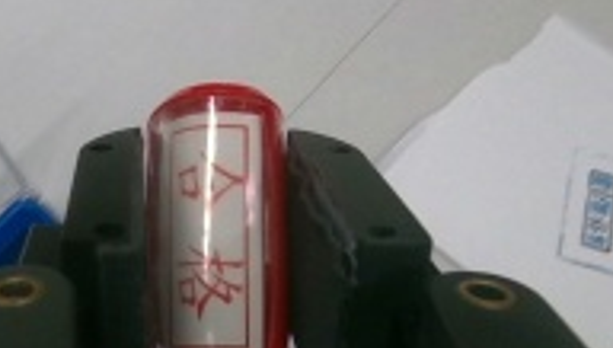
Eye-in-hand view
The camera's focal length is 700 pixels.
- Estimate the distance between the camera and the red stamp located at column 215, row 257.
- The estimated depth of the red stamp located at column 215, row 257 from the camera is 4.1 inches.
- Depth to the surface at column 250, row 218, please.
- In this image, the depth of the surface at column 250, row 218 is roughly 4.2 inches.
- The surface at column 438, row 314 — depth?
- The range from the camera to the surface at column 438, row 314 is 3.1 inches.
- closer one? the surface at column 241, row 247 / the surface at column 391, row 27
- Of the surface at column 241, row 247 and the surface at column 391, row 27, the camera is closer to the surface at column 241, row 247.
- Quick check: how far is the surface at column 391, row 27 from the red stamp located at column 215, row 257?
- From the surface at column 391, row 27 to the red stamp located at column 215, row 257 it is 7.6 inches.
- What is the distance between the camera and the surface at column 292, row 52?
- The depth of the surface at column 292, row 52 is 10.4 inches.
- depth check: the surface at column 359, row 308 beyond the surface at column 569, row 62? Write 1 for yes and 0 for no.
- 0
